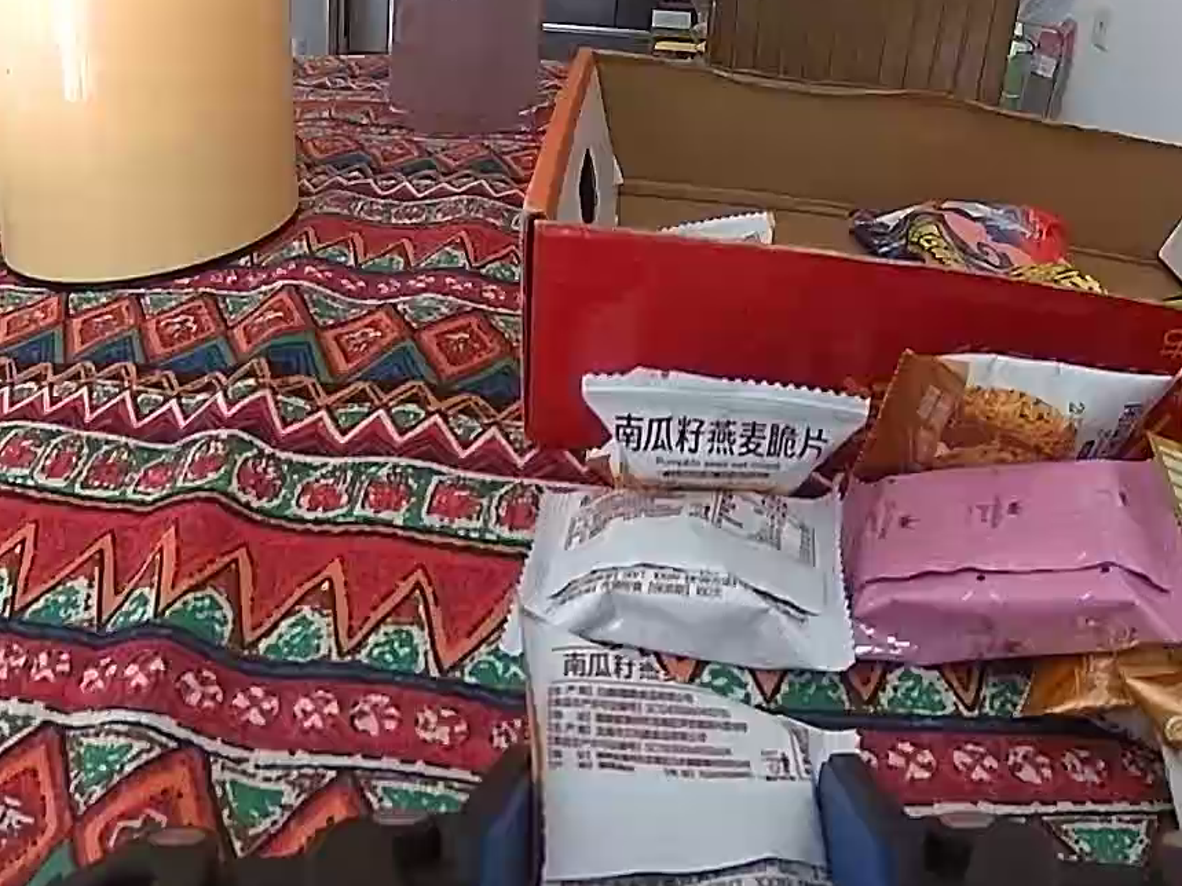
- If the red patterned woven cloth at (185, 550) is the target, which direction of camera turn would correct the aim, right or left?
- left
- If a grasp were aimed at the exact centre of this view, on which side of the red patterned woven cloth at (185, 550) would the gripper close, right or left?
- right
